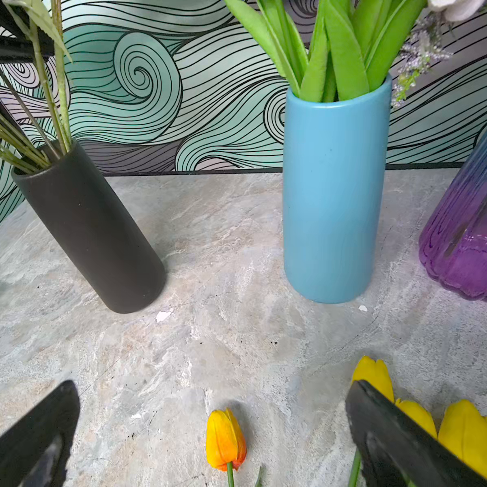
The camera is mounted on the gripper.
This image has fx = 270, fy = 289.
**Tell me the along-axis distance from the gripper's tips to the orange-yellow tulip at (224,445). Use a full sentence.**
Moving straight along its axis, the tool tip reaches the level of the orange-yellow tulip at (224,445) after 0.074 m.

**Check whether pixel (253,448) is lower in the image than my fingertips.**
Yes.

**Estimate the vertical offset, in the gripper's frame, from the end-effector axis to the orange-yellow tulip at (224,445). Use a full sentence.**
In the gripper's frame, the vertical correction needed to align with the orange-yellow tulip at (224,445) is 0.163 m down.

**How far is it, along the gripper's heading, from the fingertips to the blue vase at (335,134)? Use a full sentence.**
To be level with the blue vase at (335,134), the gripper must still advance 0.150 m.

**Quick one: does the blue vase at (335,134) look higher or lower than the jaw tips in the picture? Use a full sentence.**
In the picture, the blue vase at (335,134) appears higher than the jaw tips.

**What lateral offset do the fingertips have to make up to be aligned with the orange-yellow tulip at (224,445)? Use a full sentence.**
Seen from the wrist camera, the orange-yellow tulip at (224,445) is offset from the fingertips by 0.012 m to the right.

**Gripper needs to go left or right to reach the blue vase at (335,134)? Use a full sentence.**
To reach the blue vase at (335,134), the hand has to go right.

